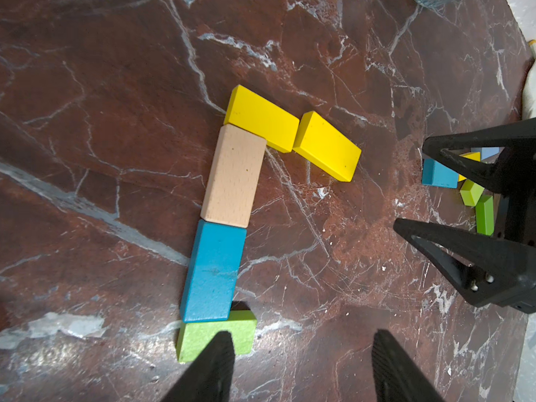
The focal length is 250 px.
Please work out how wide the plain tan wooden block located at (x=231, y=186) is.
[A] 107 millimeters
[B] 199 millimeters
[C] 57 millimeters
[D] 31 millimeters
[D]
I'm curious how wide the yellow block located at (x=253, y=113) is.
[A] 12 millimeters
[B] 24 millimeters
[B]
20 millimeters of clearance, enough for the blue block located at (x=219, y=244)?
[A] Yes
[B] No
[B]
